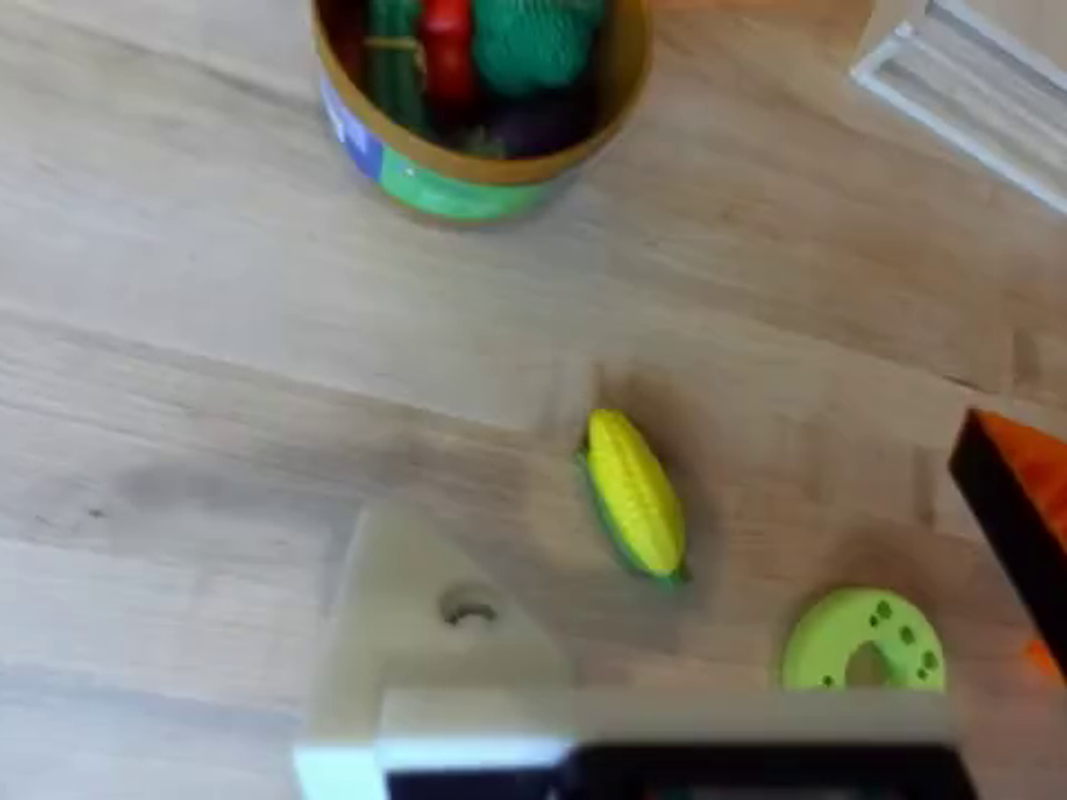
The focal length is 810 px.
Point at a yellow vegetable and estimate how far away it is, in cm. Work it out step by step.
Location: (639, 507)
Edges: (595, 411), (672, 581)
Size in pixels = sqrt((672 - 595)^2 + (581 - 411)^2) = 187 px
True size ≈ 8.8 cm
Depth = focal length * true size / size in pixels = 810 * 8.8 / 187 = 38.1 cm
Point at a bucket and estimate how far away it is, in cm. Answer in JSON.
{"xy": [461, 187], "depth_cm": 33.6}
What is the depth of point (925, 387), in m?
0.470
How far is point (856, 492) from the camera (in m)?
0.446
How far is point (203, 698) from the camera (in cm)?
33.9
